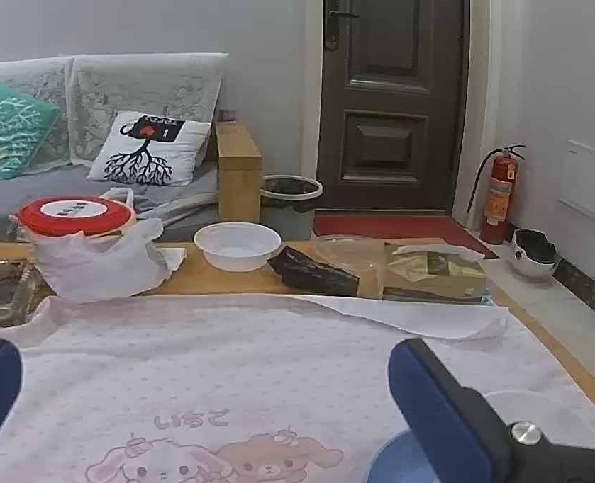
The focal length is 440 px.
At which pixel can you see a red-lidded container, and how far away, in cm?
(75,217), 52.5 cm

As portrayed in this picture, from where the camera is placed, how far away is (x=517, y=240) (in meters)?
1.779

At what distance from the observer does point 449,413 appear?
0.086 metres

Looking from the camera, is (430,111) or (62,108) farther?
(430,111)

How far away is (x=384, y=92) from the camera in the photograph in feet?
6.877

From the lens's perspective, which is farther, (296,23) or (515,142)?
(515,142)

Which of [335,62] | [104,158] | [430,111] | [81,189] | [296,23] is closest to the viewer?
[81,189]

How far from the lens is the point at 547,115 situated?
173.8cm

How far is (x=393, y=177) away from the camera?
2.295m

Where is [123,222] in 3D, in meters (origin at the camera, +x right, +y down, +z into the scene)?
(-0.238, -0.026, 0.564)

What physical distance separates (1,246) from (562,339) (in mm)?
1689

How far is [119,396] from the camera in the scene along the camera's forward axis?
390 mm

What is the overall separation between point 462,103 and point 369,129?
0.581 metres

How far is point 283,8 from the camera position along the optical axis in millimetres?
1652

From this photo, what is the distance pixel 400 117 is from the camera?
2168mm

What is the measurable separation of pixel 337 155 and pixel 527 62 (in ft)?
3.660

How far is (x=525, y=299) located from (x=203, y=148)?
141.2cm

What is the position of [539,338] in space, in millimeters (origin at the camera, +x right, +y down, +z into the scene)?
(350, 138, 539)
